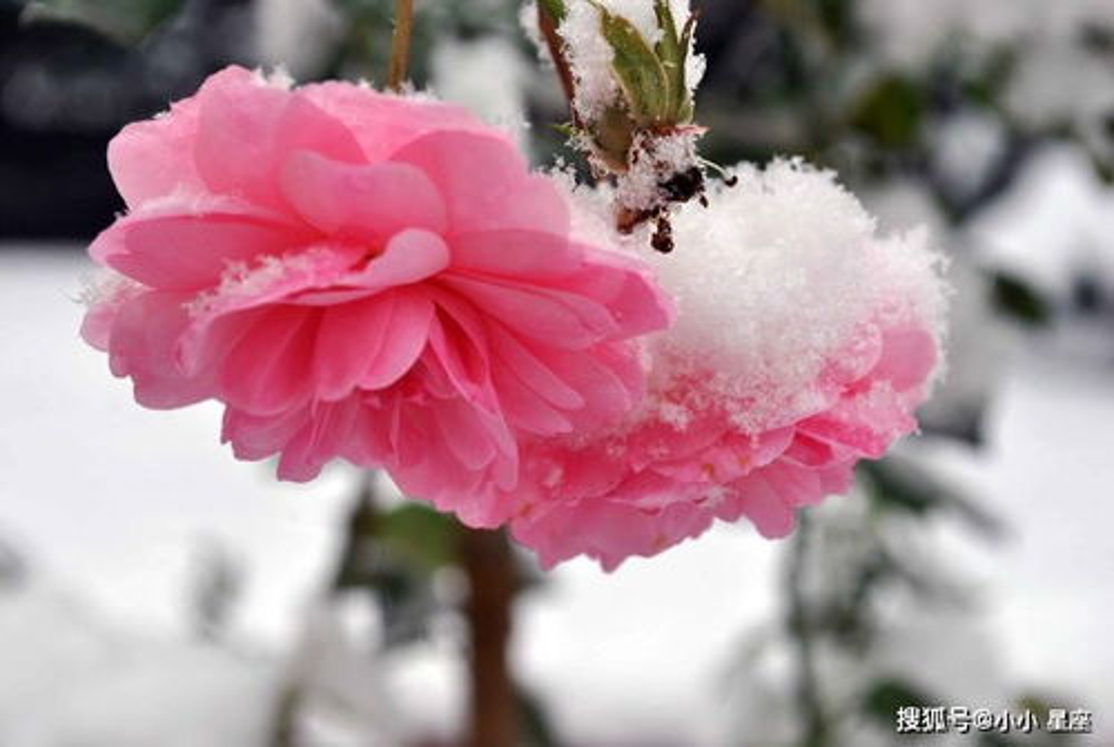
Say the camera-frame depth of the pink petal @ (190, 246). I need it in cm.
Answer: 28.1 cm
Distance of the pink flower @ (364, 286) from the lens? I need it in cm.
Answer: 27.4 cm
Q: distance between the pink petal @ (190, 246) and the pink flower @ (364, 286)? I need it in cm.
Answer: 2.4 cm
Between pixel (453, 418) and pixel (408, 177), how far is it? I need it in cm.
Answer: 3.6 cm
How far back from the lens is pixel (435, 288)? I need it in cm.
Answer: 28.7 cm
